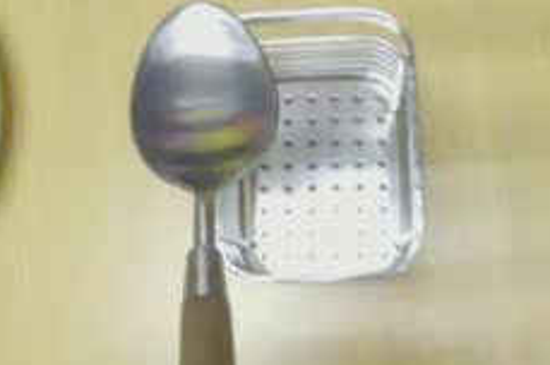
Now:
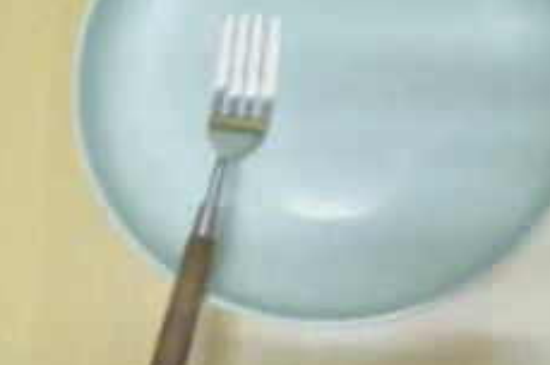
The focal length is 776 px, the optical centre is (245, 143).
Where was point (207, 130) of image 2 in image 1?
out of view
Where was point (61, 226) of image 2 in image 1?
out of view
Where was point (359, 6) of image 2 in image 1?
out of view
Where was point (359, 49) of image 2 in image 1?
out of view
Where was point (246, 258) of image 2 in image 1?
out of view
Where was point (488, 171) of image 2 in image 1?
out of view
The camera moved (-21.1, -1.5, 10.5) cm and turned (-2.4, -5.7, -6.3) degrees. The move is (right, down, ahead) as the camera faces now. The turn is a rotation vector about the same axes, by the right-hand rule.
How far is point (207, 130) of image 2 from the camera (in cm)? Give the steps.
In image 1: out of view, so can't triangulate
Depth ≈ 31.3 cm
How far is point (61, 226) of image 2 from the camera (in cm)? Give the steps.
In image 1: out of view, so can't triangulate
Depth ≈ 32.7 cm
